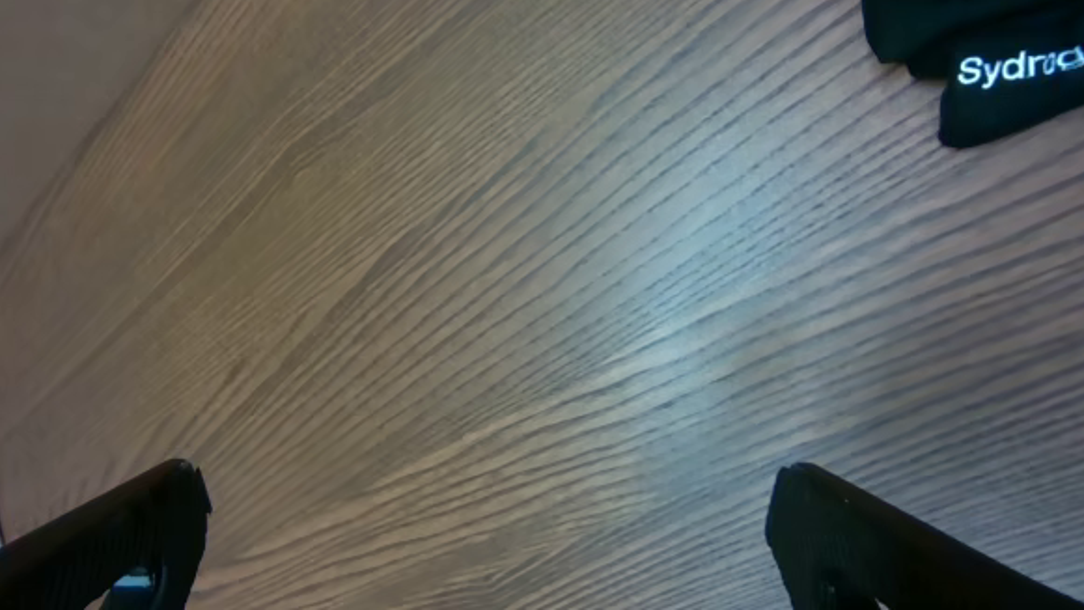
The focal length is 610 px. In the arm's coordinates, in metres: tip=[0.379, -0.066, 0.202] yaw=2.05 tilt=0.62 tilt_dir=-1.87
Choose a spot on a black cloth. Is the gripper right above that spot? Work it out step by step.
Black cloth: pixel (974, 2)
Spot straight below the gripper: (694, 344)
Offset right in the picture ~ 0.096 m
Offset up in the picture ~ 0.127 m
Picture right, in the arm's axes = (cos(yaw), sin(yaw)) = (cos(2.05), sin(2.05)) = (-0.461, 0.887)
Picture up, in the arm's axes = (-sin(yaw), cos(yaw)) = (-0.887, -0.461)
Move = offset right * picture right + offset up * picture up = 0.096 * (-0.461, 0.887) + 0.127 * (-0.887, -0.461) = (-0.157, 0.027) m
New position = tip + move = (0.379, -0.066) + (-0.157, 0.027) = (0.222, -0.039) m
Distance to move = sqrt((-0.157)**2 + 0.027**2) = 0.159 m
Lined up (within 0.02 m)? 0.159 >= 0.02, so no
